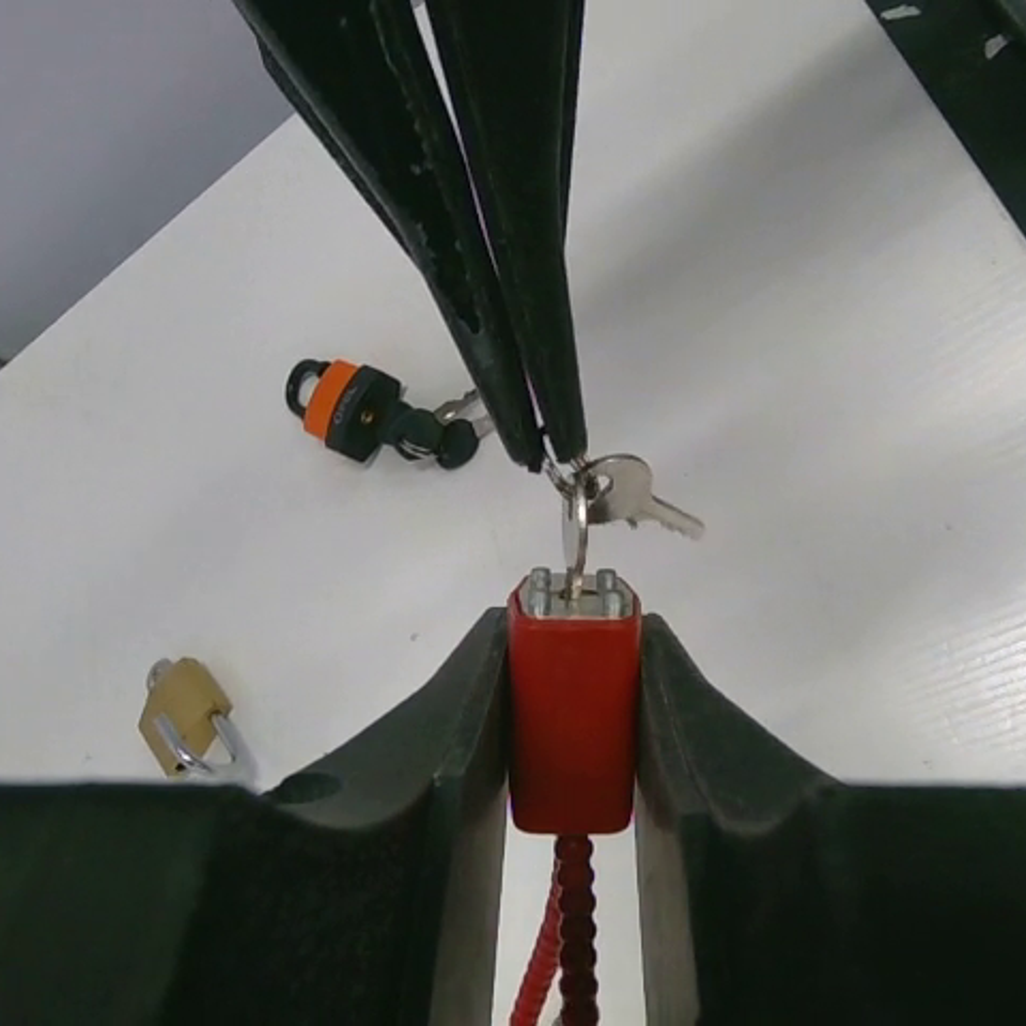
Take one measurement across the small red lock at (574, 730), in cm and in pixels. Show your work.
Actual span ≈ 3.2 cm
Edge pixels: (574, 597), (574, 832)
Span in pixels = 832 - 597 = 235 px
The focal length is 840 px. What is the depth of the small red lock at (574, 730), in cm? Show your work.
Distance from the camera = focal length * actual span / span in pixels = 840 * 3.2 / 235 = 11.4 cm
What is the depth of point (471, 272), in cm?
9.8
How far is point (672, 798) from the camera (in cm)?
7.8
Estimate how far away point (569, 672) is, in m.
0.109
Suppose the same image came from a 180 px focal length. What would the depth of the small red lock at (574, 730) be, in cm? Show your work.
Distance from the camera = focal length * actual span / span in pixels = 180 * 3.2 / 235 = 2.5 cm
